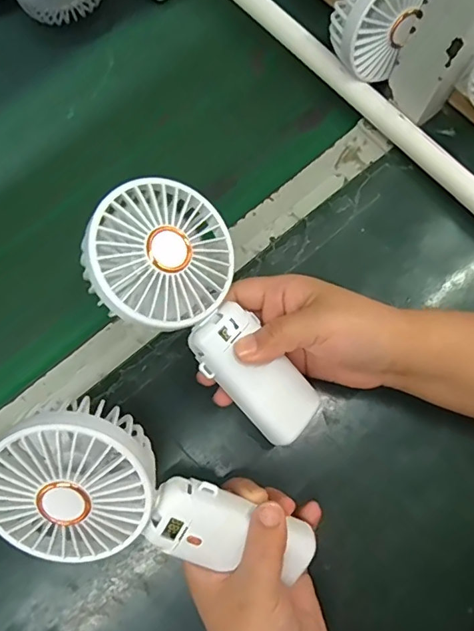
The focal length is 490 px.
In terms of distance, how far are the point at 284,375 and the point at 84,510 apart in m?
0.14

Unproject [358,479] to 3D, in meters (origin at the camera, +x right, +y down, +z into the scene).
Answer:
(0.086, 0.117, 0.352)

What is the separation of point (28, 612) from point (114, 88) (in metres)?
0.42

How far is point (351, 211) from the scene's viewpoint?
15.78 inches

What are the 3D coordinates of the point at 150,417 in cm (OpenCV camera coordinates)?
(-6.5, 7.7, 36.7)

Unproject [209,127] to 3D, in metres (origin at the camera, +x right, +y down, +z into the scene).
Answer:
(-0.025, -0.164, 0.434)

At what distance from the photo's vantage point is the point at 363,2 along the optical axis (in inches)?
14.10

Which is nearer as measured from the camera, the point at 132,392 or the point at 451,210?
the point at 132,392

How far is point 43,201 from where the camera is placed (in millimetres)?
430

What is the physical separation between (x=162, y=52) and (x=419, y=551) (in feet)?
1.49

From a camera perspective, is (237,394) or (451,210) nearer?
(237,394)

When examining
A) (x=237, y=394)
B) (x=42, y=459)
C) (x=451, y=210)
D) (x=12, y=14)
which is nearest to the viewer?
(x=42, y=459)

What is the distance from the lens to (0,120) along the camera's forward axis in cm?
44.2

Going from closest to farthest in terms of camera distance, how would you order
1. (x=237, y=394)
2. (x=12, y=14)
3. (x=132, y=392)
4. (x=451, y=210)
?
1. (x=237, y=394)
2. (x=132, y=392)
3. (x=451, y=210)
4. (x=12, y=14)

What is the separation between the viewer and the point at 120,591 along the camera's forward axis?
1.058ft

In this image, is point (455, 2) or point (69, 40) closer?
point (455, 2)

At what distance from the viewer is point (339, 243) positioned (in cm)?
39.6

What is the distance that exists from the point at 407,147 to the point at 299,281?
7.00 inches

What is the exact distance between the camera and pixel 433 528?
34.5cm

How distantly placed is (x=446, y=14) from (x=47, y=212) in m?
0.33

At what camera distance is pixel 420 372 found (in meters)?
0.31

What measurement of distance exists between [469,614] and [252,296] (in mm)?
255

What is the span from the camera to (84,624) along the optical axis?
0.32 meters
